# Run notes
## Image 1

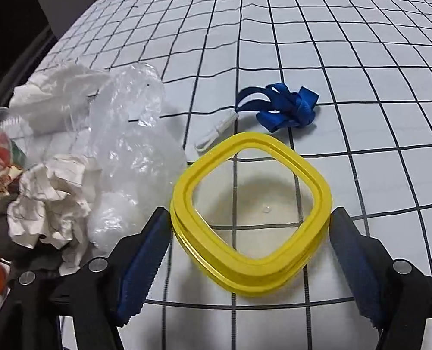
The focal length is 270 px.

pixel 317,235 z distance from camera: 10cm
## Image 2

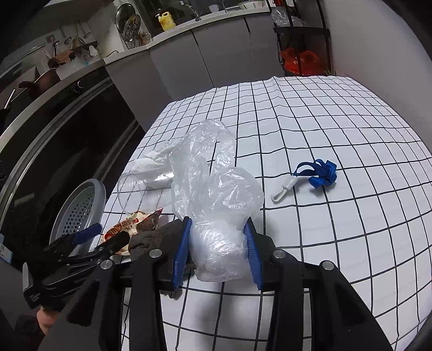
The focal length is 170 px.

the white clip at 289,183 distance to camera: 17cm
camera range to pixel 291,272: 6cm
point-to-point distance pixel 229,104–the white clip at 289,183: 30cm
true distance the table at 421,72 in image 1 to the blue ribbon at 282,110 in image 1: 16cm
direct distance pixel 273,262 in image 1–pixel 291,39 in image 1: 23cm
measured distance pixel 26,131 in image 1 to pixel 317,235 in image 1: 32cm
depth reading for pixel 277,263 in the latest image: 7cm
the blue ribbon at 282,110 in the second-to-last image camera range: 17cm
